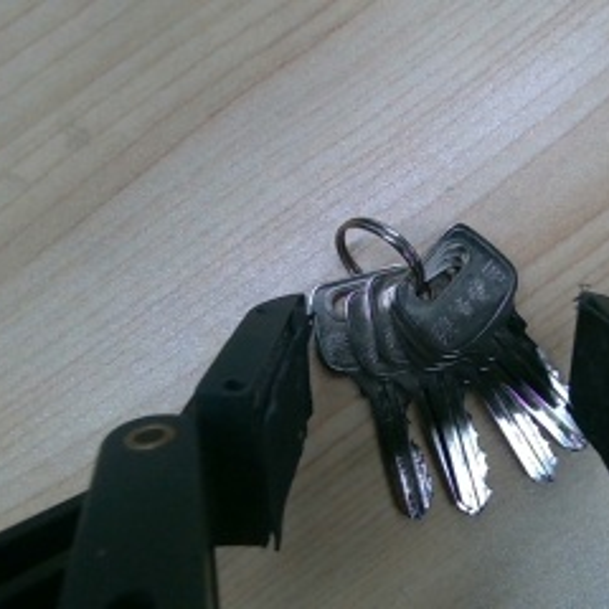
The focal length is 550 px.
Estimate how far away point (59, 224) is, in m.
0.117
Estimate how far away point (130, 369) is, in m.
0.115
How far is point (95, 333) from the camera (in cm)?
11.5
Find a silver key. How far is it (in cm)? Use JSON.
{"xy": [389, 399], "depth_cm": 11.3}
